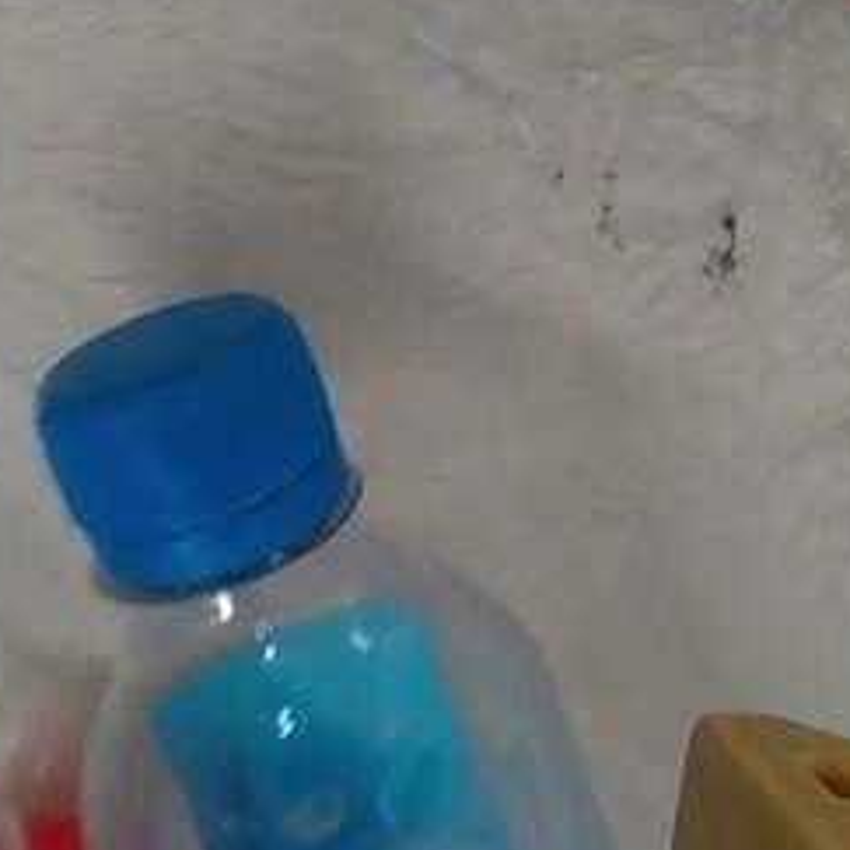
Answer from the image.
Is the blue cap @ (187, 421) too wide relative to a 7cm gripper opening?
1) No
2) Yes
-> 1) No
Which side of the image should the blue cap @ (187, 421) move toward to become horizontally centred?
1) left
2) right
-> 2) right
